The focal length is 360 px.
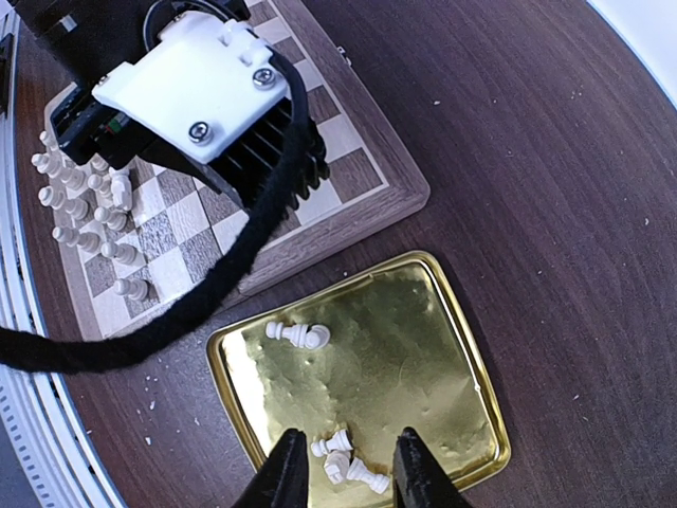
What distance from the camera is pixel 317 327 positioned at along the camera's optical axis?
0.24m

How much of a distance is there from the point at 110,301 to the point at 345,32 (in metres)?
0.31

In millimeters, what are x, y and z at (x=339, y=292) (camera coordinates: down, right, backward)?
(29, -3, -248)

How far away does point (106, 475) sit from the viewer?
0.23 m

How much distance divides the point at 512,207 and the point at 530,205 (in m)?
0.02

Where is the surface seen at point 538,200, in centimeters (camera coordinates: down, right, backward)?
(-4.1, 15.6, -25.7)

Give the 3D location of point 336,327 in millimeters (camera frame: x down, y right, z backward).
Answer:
(52, -5, -244)

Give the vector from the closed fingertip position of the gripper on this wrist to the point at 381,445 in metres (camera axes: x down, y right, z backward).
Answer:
(0.082, 0.025, -0.136)

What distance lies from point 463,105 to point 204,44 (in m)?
0.23

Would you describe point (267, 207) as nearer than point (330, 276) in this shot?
Yes

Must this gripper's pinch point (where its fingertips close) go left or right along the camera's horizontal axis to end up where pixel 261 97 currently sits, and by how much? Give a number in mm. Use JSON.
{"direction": "left", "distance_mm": 25}

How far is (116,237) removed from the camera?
9.45 inches

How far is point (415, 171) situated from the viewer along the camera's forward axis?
0.23m

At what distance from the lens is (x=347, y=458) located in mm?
215

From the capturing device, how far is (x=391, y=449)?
227mm

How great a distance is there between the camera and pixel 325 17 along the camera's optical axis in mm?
297

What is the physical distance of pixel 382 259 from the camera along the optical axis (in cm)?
25.4

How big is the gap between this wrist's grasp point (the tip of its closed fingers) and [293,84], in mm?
105

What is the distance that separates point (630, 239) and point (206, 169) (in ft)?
1.08

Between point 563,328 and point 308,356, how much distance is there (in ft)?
0.64

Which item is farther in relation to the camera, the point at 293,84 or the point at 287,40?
the point at 287,40

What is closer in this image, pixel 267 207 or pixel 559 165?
pixel 267 207

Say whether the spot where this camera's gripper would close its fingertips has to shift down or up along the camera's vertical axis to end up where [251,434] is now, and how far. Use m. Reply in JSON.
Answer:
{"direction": "down", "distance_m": 0.079}

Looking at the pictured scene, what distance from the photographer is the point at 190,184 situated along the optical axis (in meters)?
0.24

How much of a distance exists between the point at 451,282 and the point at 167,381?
22.8 centimetres
